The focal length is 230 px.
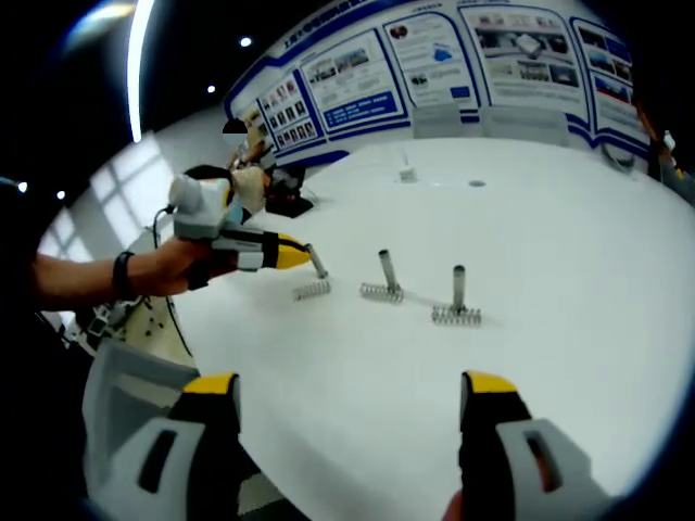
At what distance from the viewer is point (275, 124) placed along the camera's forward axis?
9.554 feet

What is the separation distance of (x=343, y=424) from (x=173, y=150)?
4.720 metres

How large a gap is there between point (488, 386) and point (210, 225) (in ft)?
0.907

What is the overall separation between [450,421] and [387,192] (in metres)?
0.482

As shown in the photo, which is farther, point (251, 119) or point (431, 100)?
point (251, 119)

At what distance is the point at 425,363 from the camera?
0.189m

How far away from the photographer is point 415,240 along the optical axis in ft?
1.103

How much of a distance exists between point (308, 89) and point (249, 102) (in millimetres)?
1474

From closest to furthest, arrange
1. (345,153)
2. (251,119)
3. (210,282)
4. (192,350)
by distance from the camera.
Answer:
(192,350) → (210,282) → (345,153) → (251,119)

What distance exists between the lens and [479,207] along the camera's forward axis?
1.151ft

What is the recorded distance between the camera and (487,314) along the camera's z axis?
20.2 centimetres

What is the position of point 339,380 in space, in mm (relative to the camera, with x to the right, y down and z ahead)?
(-11, 108, 203)

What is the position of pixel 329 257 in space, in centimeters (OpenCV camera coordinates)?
(-3.5, -1.9, 37.4)

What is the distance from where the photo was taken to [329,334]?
0.825 feet

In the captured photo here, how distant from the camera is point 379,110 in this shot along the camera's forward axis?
197.5 centimetres

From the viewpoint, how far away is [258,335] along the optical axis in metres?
0.283

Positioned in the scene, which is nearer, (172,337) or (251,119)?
(172,337)
